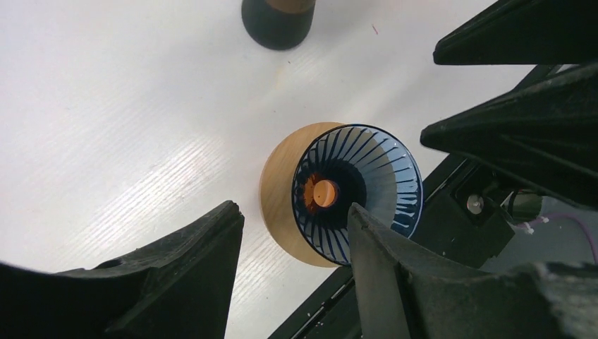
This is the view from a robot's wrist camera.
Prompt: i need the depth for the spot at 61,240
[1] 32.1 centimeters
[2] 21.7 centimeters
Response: [1] 32.1 centimeters

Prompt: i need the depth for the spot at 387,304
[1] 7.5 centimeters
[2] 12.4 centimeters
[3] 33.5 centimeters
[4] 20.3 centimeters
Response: [1] 7.5 centimeters

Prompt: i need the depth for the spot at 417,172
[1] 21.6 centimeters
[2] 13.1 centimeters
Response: [1] 21.6 centimeters

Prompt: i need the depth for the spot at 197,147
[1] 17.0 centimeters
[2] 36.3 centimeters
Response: [2] 36.3 centimeters

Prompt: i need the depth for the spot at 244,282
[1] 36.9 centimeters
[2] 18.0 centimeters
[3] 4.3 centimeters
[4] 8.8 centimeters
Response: [1] 36.9 centimeters

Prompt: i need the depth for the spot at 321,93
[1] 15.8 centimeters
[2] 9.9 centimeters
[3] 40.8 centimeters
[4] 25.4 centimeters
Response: [3] 40.8 centimeters

